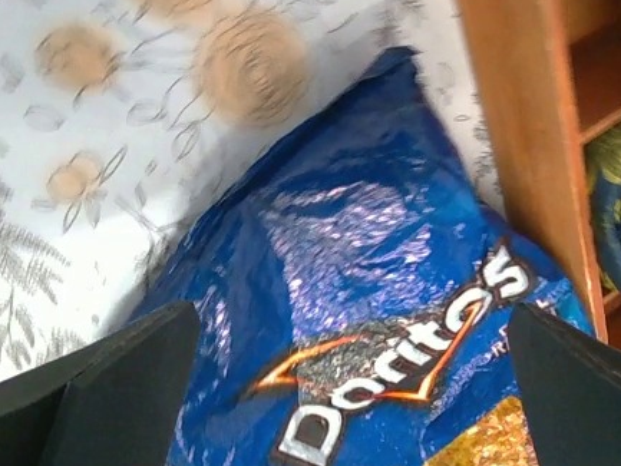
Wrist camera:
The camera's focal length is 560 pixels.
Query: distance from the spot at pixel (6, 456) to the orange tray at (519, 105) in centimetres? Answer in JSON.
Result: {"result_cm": 19.9}
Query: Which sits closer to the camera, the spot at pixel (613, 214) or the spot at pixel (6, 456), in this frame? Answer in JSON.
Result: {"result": "spot at pixel (6, 456)"}
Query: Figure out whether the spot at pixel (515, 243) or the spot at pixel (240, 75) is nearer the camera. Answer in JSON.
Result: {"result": "spot at pixel (240, 75)"}
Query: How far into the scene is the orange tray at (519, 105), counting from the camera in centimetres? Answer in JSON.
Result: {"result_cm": 21.1}
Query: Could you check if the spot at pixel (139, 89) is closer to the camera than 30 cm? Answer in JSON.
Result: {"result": true}
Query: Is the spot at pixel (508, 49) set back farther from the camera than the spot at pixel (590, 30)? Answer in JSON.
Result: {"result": false}
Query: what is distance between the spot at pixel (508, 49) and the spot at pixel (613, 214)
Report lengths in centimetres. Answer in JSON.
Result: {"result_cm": 7.6}
